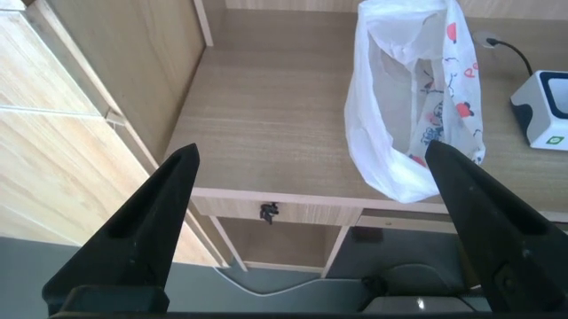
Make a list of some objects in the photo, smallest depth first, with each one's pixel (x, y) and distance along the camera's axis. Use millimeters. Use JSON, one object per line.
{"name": "wooden cabinet", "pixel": [95, 95], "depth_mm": 339}
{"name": "white plastic bag", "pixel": [414, 82], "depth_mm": 538}

